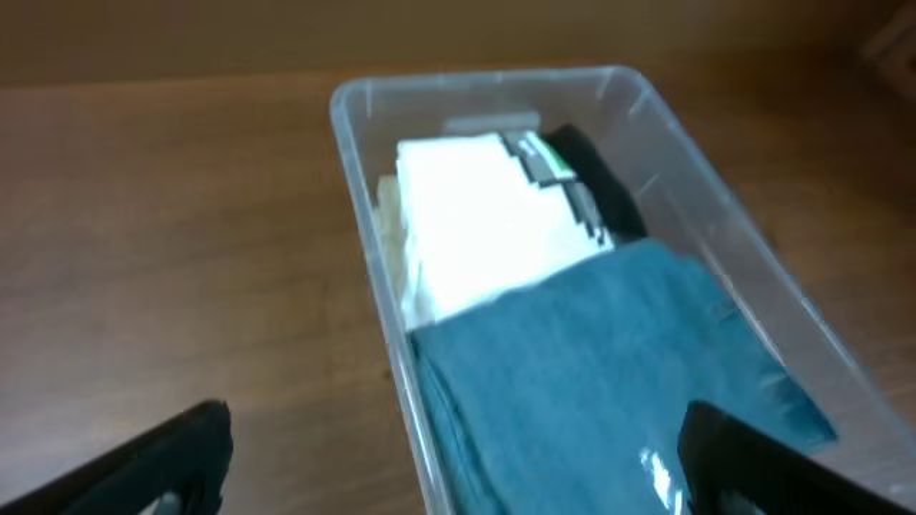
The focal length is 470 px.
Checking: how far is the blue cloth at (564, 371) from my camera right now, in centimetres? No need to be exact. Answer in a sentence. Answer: I'd estimate 26 centimeters.
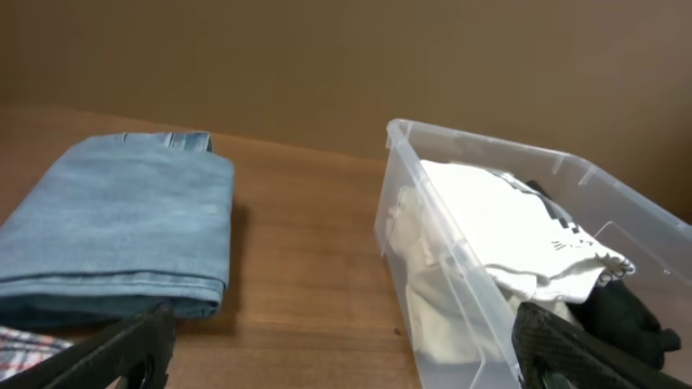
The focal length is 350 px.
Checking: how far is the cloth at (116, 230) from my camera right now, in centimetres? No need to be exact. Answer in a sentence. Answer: I'd estimate 28 centimeters.
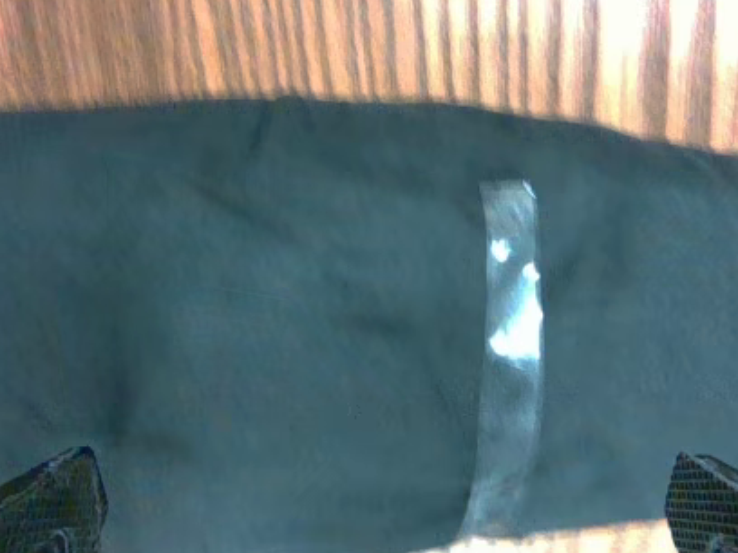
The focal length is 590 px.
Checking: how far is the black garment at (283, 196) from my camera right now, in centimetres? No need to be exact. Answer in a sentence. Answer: I'd estimate 15 centimeters.
